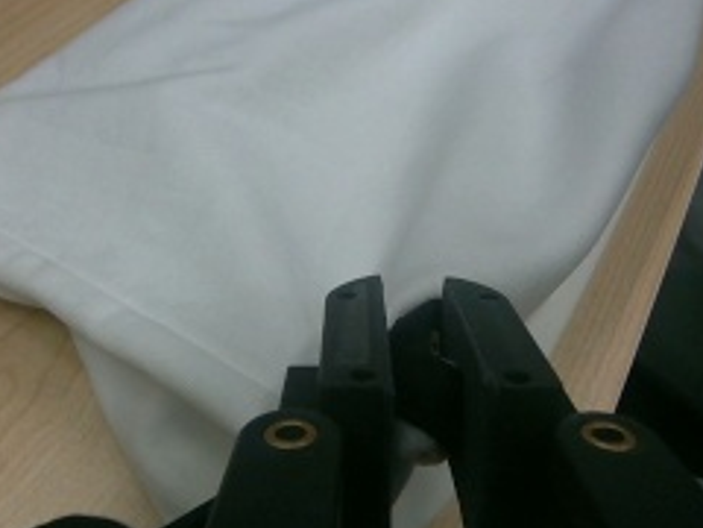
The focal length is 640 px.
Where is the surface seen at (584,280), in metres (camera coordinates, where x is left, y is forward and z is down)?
(-0.060, 0.166, 0.004)

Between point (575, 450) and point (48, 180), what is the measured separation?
0.146 metres

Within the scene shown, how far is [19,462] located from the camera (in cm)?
13.4

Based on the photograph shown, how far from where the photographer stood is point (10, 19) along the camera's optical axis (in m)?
0.241

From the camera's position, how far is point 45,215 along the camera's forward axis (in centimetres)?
15.2

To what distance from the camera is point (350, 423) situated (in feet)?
0.242

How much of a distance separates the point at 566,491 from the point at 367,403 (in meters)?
0.023

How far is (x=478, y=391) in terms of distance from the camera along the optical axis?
7.6 cm

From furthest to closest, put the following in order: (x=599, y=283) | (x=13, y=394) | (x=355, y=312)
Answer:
1. (x=599, y=283)
2. (x=13, y=394)
3. (x=355, y=312)

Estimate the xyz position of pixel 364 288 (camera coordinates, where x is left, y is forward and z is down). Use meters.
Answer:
(-0.002, 0.106, 0.004)

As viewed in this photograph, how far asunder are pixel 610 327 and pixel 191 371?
0.103 metres

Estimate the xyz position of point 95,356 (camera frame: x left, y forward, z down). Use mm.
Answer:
(51, 126, 18)

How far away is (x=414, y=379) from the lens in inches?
3.65

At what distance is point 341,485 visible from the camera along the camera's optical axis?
0.063 meters

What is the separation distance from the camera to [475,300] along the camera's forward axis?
96 millimetres

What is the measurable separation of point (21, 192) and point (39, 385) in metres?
0.050

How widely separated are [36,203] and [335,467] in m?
0.126

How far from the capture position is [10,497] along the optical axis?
0.423 ft

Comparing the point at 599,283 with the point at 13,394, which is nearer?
the point at 13,394

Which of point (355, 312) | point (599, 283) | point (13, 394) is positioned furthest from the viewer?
point (599, 283)

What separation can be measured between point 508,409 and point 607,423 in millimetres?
11
